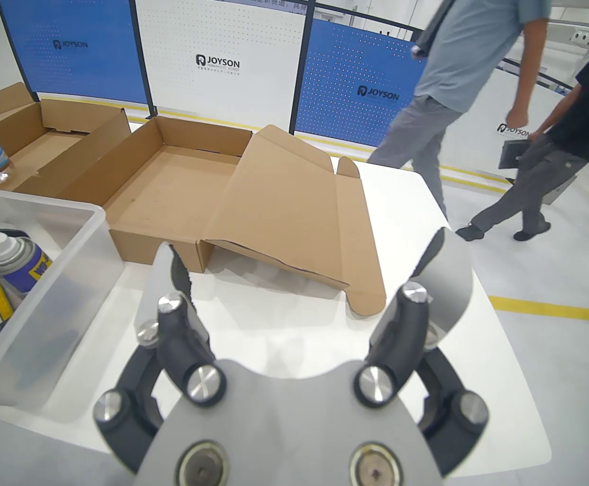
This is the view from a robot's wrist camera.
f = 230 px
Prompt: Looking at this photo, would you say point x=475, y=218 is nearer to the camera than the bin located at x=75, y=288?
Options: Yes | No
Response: No

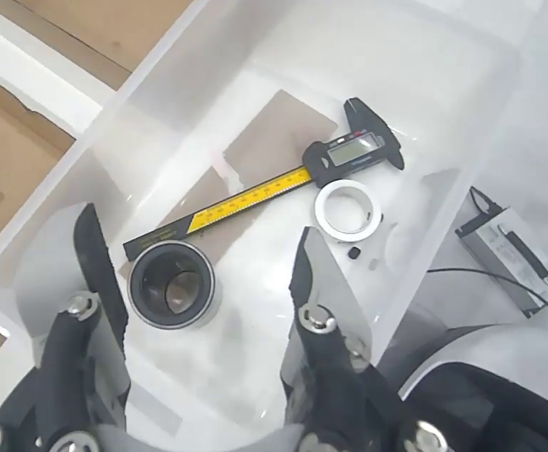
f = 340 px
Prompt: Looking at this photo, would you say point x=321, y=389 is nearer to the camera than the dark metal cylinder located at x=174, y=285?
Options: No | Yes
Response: Yes

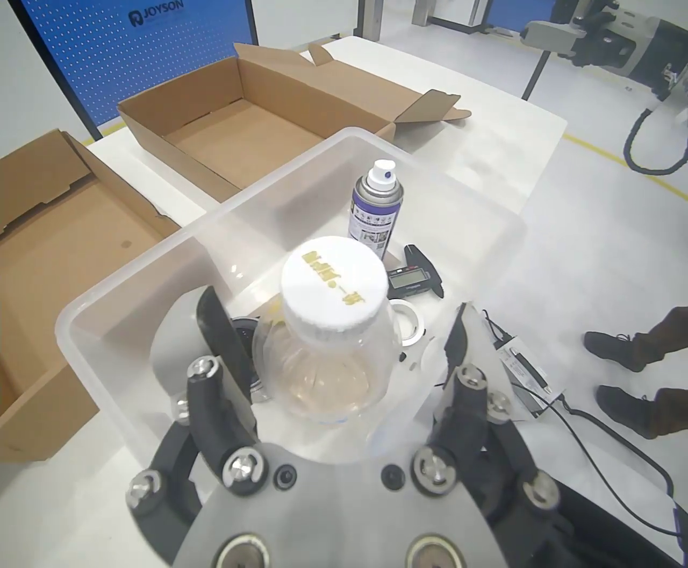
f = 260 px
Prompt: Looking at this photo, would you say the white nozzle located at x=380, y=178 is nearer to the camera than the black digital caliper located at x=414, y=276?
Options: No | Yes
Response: Yes

